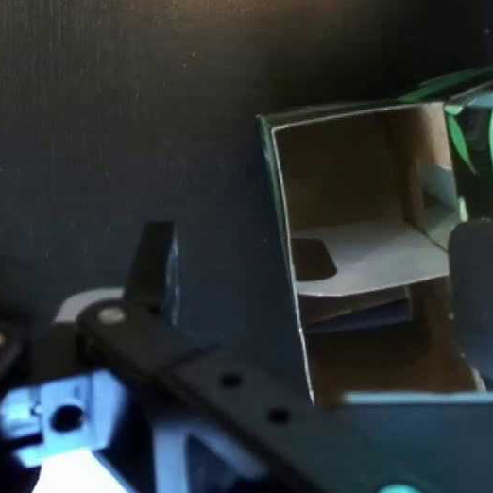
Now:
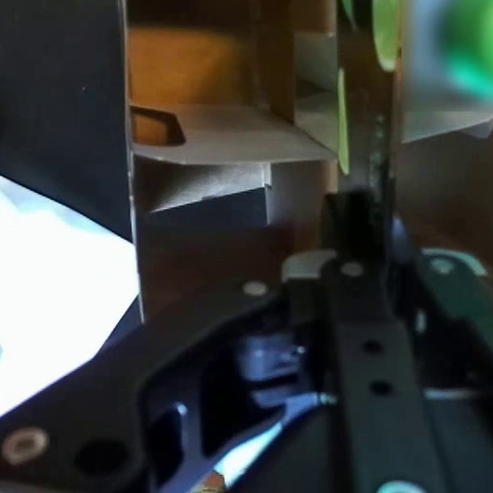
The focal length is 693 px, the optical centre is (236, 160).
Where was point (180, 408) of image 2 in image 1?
on the gripper
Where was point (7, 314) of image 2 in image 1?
out of view
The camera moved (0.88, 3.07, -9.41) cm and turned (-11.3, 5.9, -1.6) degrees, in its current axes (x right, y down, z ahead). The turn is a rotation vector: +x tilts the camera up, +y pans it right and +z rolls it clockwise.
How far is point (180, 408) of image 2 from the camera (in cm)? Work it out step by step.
In image 1: it moves with the camera, so can't triangulate
Depth ≈ 10.2 cm
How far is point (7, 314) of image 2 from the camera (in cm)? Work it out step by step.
In image 1: out of view, so can't triangulate
Depth ≈ 44.1 cm
